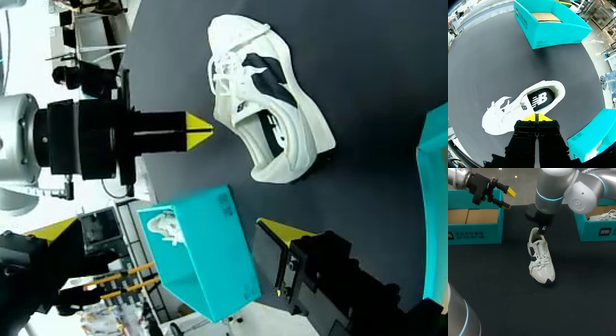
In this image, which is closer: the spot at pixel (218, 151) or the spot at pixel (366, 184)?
The nearer one is the spot at pixel (366, 184).
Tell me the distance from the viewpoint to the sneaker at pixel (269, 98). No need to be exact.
29 centimeters, roughly.
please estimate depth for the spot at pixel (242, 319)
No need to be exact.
It's 232 centimeters away.
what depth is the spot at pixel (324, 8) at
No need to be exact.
Estimated at 25 centimeters.
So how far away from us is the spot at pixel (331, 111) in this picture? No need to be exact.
Its depth is about 30 centimeters.
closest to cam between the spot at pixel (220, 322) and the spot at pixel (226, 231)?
That's the spot at pixel (226, 231).
